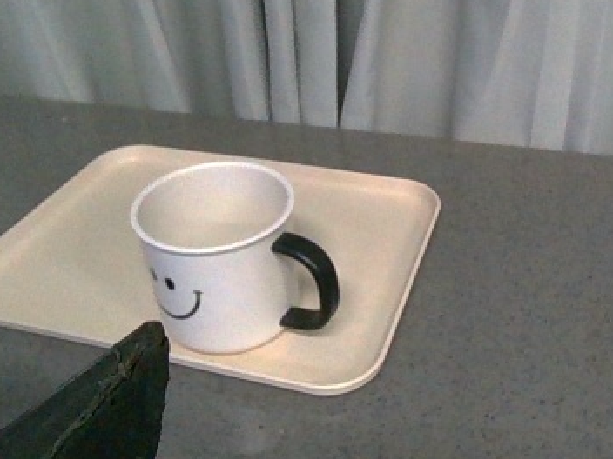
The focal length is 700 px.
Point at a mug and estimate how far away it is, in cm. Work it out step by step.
Location: (211, 218)
Edges: (207, 164), (264, 343)
Apparent span = sqrt((264 - 207)**2 + (343 - 164)**2) = 188 px
Real span ~ 12.1 cm
Depth = focal length * real span / apparent span = 700 * 12.1 / 188 = 45.1 cm
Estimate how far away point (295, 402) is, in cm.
39.5
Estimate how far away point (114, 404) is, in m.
0.08
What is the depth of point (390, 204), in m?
0.57
